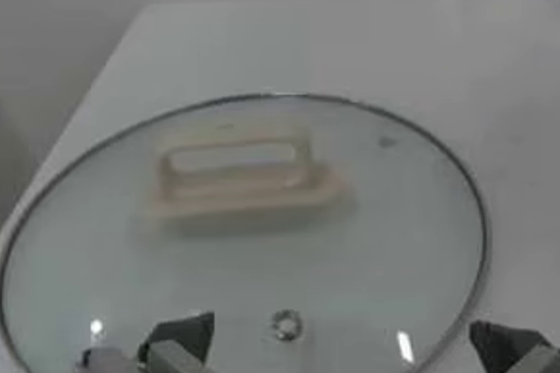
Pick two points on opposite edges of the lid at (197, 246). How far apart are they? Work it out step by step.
Real span ≈ 27.6 cm
Opposite edges: (3, 257), (487, 230)
Span in the image = √((487 − 3)² + (257 − 230)²) = 485 px
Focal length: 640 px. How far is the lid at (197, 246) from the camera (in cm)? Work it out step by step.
Distance from the camera = focal length × real span ÷ span in the image = 640 × 27.6 ÷ 485 = 36.4 cm
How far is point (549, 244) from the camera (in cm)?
35.0
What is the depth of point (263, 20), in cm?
59.9
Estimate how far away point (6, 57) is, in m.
0.697
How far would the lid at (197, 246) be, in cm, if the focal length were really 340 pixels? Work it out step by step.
Distance from the camera = focal length × real span ÷ span in the image = 340 × 27.6 ÷ 485 = 19.3 cm
